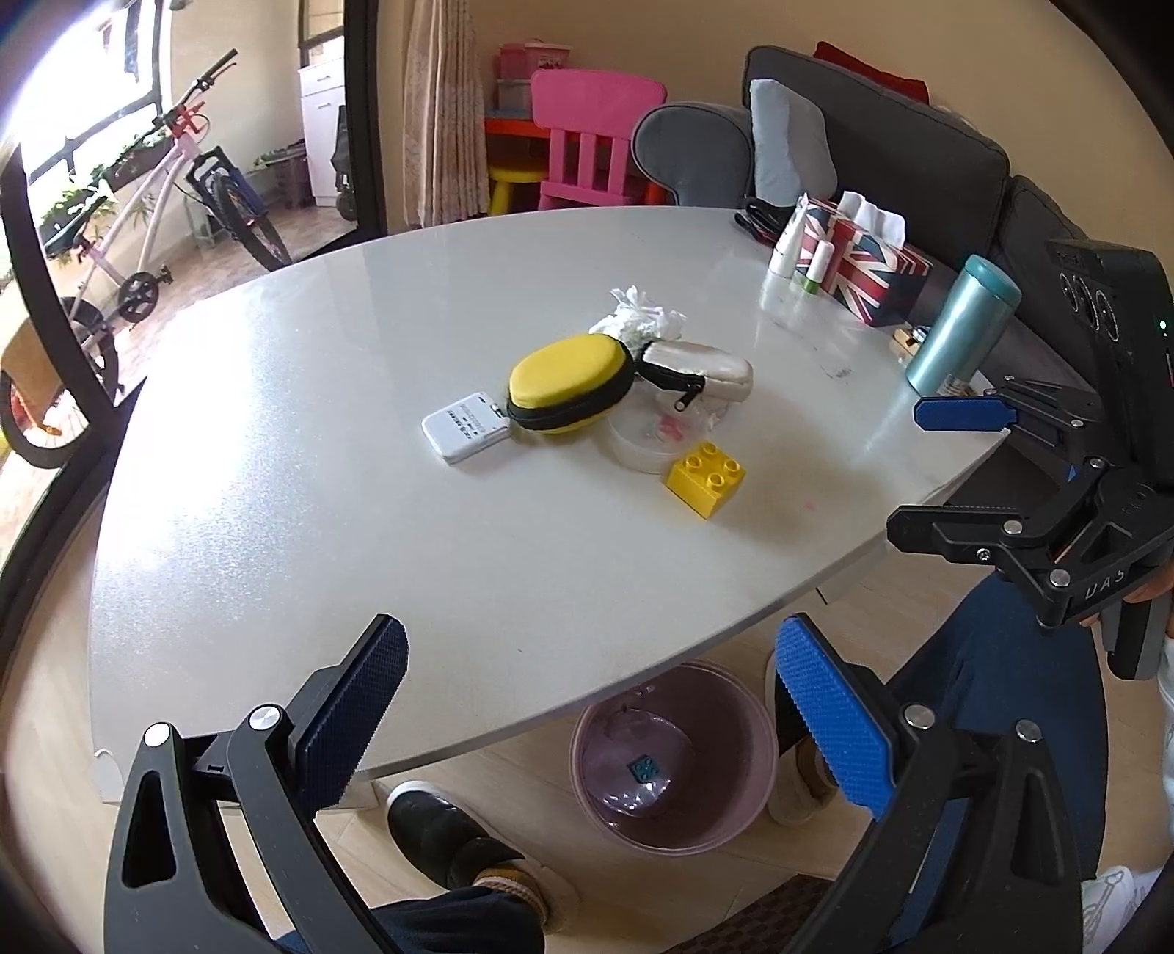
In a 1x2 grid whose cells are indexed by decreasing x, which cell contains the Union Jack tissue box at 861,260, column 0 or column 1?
column 0
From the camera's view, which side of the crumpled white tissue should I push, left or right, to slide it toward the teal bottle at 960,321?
left
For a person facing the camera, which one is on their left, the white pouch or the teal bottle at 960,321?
the teal bottle
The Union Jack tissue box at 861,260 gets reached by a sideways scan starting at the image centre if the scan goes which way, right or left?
right
